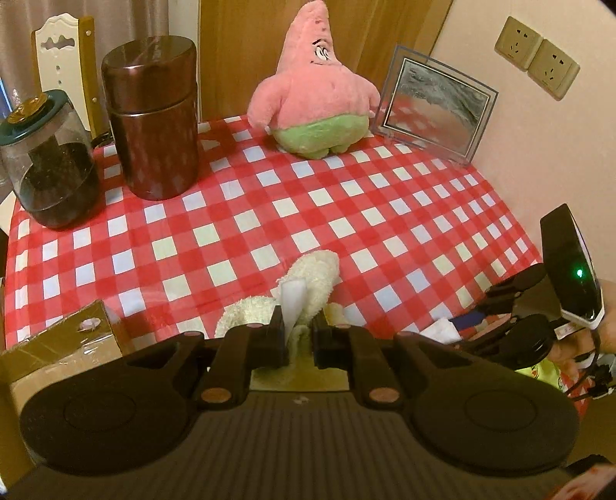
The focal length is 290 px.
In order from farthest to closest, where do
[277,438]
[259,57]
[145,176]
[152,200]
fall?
1. [259,57]
2. [152,200]
3. [145,176]
4. [277,438]

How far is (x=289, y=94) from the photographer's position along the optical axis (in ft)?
1.130

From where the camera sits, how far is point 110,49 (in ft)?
2.478

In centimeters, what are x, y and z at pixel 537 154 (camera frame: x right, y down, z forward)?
(44.6, -16.8, 38.1)

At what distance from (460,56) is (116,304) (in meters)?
0.742

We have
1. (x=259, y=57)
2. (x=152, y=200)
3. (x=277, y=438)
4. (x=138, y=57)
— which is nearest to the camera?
(x=277, y=438)

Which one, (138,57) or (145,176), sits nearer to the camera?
(138,57)

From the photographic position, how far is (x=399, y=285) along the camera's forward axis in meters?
0.339

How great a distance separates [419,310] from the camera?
32.4 centimetres

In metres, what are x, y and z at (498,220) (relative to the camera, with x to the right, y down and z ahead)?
(0.370, -0.043, 0.443)

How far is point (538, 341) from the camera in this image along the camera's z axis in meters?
0.154

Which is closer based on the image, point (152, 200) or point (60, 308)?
point (60, 308)

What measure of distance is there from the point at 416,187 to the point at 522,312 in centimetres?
29.2

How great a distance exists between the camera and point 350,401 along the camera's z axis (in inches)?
2.32

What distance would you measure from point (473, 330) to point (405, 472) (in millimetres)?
344

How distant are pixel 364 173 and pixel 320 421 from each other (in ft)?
1.382

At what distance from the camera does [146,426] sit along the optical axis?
46 millimetres

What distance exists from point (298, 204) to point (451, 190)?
0.288 meters

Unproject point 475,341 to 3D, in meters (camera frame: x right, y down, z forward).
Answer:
(0.162, 0.090, 0.218)

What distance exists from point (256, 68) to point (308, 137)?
166 millimetres

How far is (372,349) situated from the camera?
0.083 meters

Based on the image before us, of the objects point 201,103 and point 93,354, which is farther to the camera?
point 201,103

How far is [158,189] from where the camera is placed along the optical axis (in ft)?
1.095
